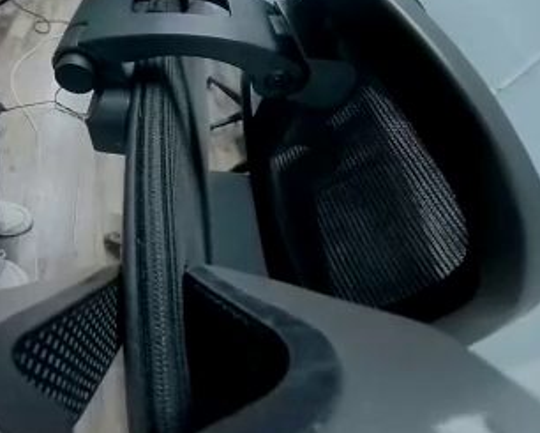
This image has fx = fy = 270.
(1) Say the depth of the surface at (232, 129).
Solution: 1414 millimeters
(2) How much farther than the surface at (129, 53) is the surface at (13, 221) from the camera?
Solution: 485 millimeters
(3) Estimate the camera's range to the surface at (6, 154).
Solution: 600 millimeters
